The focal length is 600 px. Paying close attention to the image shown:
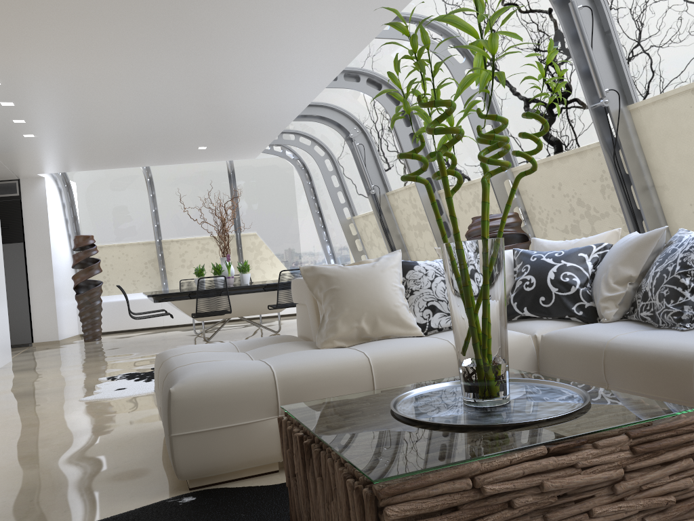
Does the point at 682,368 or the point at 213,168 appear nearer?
the point at 682,368

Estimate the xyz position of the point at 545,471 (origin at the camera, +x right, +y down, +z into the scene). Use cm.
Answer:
(48, 51, 146)

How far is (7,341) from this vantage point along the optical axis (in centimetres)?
818

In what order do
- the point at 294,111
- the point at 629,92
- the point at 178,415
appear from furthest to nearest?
the point at 294,111 → the point at 629,92 → the point at 178,415

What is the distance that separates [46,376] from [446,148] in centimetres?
599

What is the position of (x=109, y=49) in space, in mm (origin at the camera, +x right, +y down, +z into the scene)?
(-2017, -1787, 5102)

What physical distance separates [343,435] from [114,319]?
10.8 metres

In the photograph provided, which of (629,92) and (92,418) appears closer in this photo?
(92,418)

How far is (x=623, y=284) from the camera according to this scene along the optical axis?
10.0 feet

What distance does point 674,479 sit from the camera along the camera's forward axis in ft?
5.23

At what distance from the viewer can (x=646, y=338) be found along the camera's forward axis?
2.55 meters

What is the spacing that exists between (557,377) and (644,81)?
8.84 feet

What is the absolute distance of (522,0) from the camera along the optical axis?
201 inches

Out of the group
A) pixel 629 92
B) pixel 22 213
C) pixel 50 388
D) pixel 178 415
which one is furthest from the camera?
pixel 22 213

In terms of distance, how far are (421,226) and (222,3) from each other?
4589 millimetres

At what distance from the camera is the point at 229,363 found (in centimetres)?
282

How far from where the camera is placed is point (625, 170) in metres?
4.71

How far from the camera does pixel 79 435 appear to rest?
371 cm

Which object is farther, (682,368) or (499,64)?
(499,64)

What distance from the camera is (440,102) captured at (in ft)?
5.89

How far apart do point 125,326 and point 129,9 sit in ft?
26.9

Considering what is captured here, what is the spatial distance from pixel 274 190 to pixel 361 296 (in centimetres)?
892

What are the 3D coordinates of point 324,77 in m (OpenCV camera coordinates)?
(-0.24, -1.94, 6.37)
